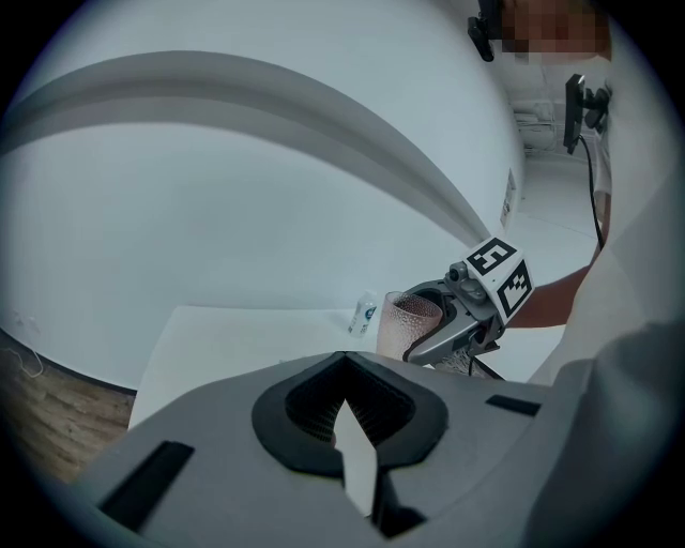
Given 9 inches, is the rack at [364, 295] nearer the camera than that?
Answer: I can't find the rack in this picture.
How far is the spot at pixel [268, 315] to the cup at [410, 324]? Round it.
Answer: 21 inches
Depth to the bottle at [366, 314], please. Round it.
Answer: 22 inches
